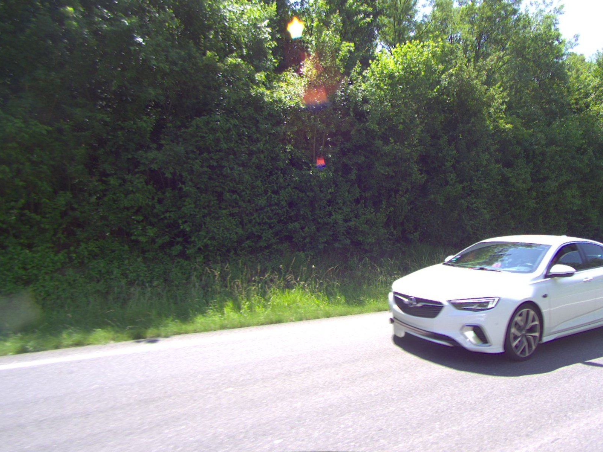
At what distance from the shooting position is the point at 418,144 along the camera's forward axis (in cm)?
1312

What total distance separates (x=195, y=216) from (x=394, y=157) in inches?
308

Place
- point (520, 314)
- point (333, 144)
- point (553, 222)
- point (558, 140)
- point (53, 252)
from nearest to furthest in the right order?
point (520, 314), point (53, 252), point (333, 144), point (558, 140), point (553, 222)

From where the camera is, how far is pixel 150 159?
9.12 m

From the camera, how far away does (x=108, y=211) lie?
9.28 metres

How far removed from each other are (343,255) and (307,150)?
11.4 ft

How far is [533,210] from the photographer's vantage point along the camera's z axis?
16.8 m

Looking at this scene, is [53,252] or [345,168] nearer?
[53,252]

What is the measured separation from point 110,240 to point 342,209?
6624 millimetres

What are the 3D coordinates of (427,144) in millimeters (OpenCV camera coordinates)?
(4734, -2949, 13665)

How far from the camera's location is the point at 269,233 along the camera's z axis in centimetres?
1126

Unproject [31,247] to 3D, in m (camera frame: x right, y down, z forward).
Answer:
(-5.99, 0.47, 8.69)

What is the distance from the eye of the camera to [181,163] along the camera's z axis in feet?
31.2

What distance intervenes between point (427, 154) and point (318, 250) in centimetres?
561

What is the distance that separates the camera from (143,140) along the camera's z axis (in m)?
9.78

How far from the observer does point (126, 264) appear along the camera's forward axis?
29.2 feet

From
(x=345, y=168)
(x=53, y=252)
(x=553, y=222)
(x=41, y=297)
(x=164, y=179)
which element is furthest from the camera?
(x=553, y=222)

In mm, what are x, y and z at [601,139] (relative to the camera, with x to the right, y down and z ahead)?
(15877, -4392, 18642)

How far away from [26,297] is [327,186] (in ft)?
24.7

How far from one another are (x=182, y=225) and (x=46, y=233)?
10.3ft

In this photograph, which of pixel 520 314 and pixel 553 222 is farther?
pixel 553 222

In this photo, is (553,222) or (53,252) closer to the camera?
(53,252)

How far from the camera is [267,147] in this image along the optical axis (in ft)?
34.9
